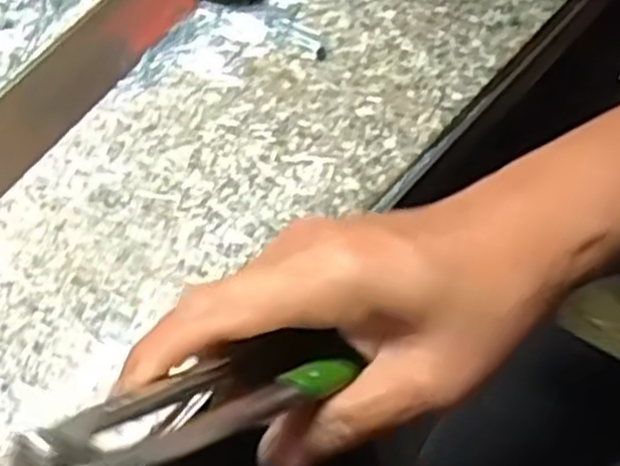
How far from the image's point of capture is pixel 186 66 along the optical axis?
44.7cm

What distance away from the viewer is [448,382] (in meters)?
0.24

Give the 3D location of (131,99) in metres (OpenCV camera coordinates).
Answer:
(-0.097, -0.072, 0.429)

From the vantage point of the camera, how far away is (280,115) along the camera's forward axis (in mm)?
431

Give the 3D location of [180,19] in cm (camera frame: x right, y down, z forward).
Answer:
(-7.6, -12.4, 47.2)

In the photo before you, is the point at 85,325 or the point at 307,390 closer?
the point at 307,390

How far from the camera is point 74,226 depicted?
376 millimetres

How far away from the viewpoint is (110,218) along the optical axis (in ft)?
1.25

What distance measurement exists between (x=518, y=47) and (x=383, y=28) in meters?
0.07

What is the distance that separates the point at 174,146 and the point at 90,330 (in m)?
0.11

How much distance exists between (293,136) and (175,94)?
0.07 metres

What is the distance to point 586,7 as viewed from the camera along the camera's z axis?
1.700 ft

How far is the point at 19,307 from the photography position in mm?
346

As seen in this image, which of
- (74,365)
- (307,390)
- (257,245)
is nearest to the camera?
(307,390)

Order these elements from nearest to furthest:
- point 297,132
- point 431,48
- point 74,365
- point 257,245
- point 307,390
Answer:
point 307,390
point 74,365
point 257,245
point 297,132
point 431,48

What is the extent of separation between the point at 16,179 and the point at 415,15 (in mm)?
248

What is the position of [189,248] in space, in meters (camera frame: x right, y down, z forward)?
(-0.057, 0.007, 0.374)

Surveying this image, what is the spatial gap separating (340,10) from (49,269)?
0.769 ft

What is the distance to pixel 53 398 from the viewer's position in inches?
12.67

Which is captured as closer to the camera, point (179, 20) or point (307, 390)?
point (307, 390)

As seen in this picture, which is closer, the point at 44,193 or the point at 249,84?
the point at 44,193

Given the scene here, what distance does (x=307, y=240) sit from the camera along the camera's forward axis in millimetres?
246

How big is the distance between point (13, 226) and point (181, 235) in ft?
0.27
